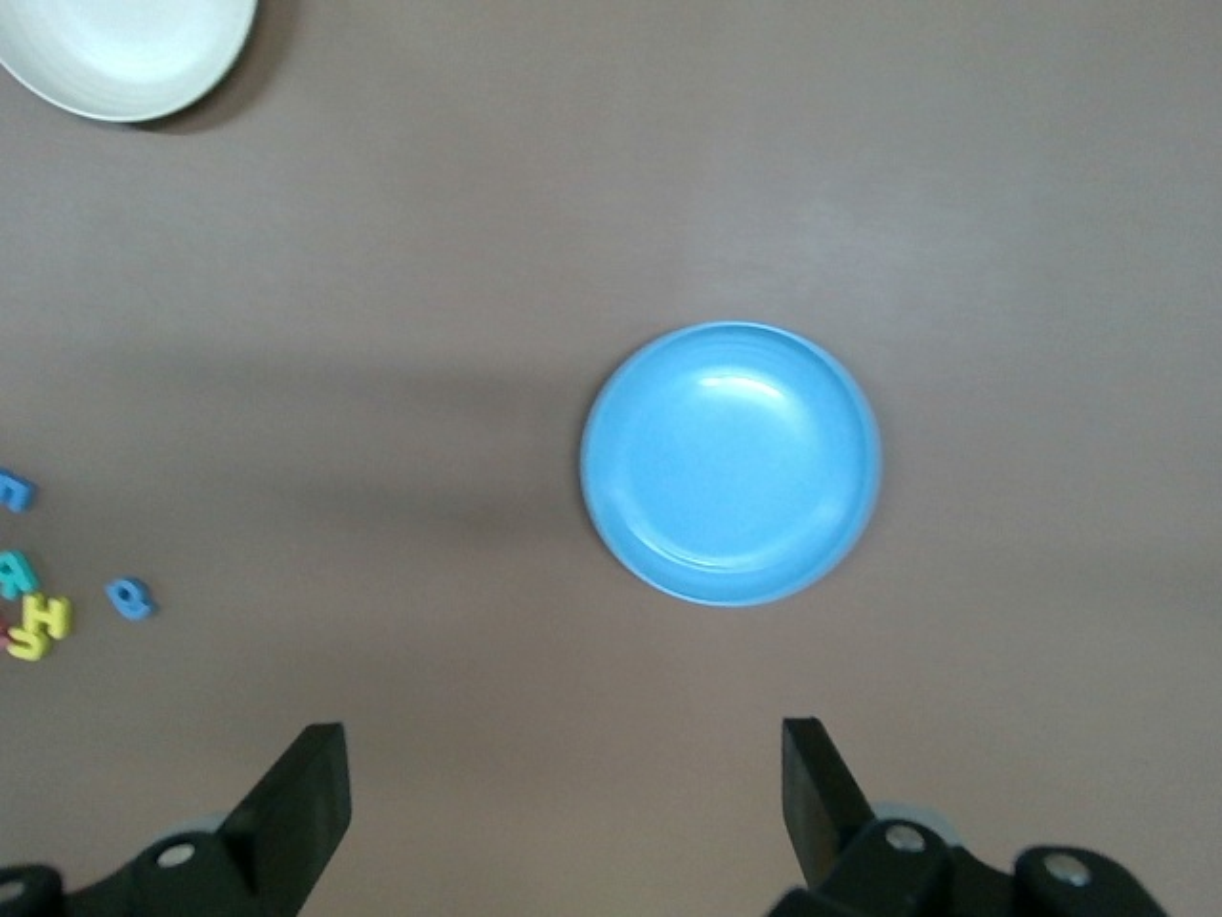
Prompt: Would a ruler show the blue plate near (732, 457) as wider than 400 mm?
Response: no

